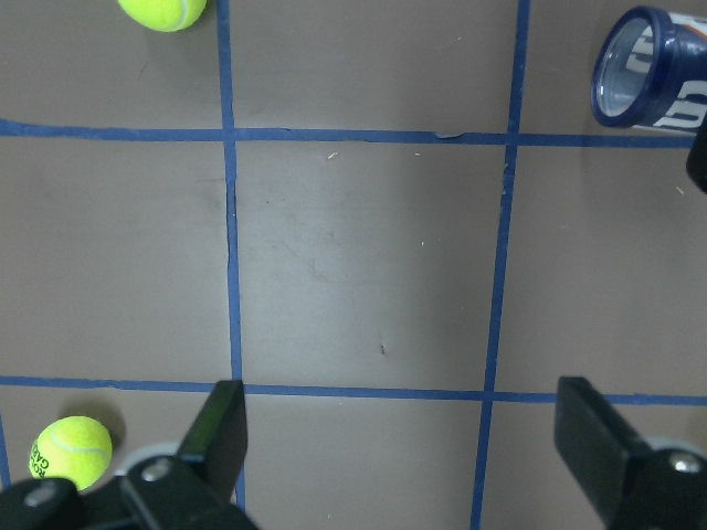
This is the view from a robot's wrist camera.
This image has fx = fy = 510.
Operator: Please report the distance between the lens and the spot at pixel column 83, row 409.
a) 1.909 m
b) 0.507 m
c) 3.703 m
d) 0.984 m
Robot: b
Operator: For this image, is the spot at pixel column 96, row 42 less than 0.9 m away from the camera?
a) No
b) Yes
Robot: b
Operator: How far does the spot at pixel column 208, row 297 lie from the point of view of this shot?
a) 0.479 m
b) 0.300 m
Robot: a
Operator: Is the gap between the camera and the spot at pixel column 22, row 166 smaller than 0.3 m?
a) No
b) Yes
Robot: a
Operator: Please report the distance between the lens and the spot at pixel column 236, row 399.
a) 0.134 m
b) 0.213 m
Robot: a
Operator: What is the distance between the spot at pixel column 55, row 309 and the spot at pixel column 83, row 409, measured point to point?
a) 0.022 m
b) 0.104 m
c) 0.062 m
d) 0.036 m
Robot: b
Operator: How far is the spot at pixel column 17, row 51 from me, looking through this camera?
a) 0.667 m
b) 0.435 m
c) 0.284 m
Robot: b
Operator: the depth at the spot at pixel column 55, row 309?
a) 0.196 m
b) 0.308 m
c) 0.485 m
Robot: c
